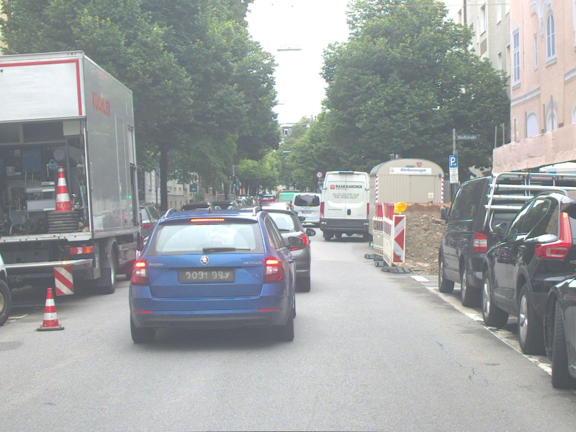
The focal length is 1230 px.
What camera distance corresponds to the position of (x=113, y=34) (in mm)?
35120

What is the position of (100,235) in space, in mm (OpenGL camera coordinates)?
(-2910, -296, -19129)

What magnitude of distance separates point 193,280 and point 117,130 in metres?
7.42

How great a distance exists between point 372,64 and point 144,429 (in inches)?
1785

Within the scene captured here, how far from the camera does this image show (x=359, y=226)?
4638 cm

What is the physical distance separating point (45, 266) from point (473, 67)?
37.5 meters

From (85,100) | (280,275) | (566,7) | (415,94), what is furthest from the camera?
(415,94)

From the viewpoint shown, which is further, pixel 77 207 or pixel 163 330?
pixel 77 207

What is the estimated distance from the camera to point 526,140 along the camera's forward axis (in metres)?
45.1

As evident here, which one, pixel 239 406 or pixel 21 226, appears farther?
pixel 21 226

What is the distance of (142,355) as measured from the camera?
12466mm

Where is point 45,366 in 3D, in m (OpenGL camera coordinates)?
(-2.32, -1.43, -11.78)

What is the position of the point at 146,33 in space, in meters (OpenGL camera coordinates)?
(-4.13, 5.29, -35.90)

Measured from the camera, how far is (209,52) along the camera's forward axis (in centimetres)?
3739

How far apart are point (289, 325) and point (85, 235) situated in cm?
730

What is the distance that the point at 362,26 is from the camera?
185ft

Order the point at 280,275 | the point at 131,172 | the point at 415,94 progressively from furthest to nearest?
the point at 415,94 → the point at 131,172 → the point at 280,275

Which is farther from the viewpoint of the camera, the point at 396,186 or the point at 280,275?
the point at 396,186

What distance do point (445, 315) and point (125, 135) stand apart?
7.97 metres

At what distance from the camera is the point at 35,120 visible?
19.0m

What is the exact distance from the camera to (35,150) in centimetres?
2123

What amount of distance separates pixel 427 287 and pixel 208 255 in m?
10.6

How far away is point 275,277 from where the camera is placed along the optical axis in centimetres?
1239
